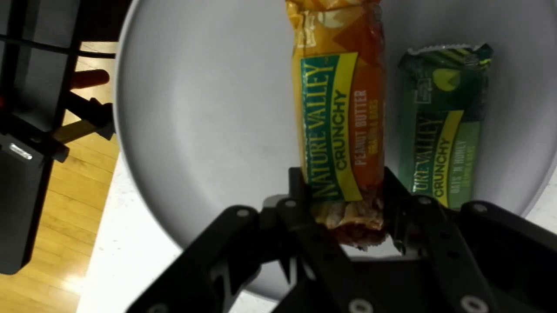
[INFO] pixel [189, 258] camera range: 0.09 m
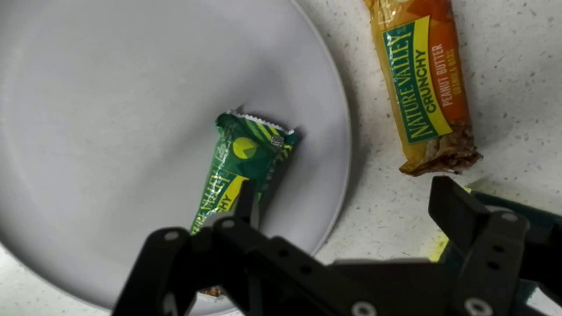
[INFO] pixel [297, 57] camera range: 0.19 m
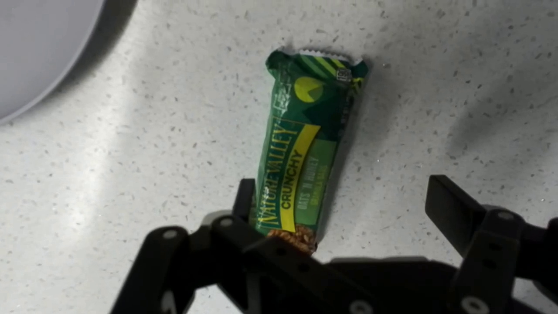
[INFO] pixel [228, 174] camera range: 0.20 m
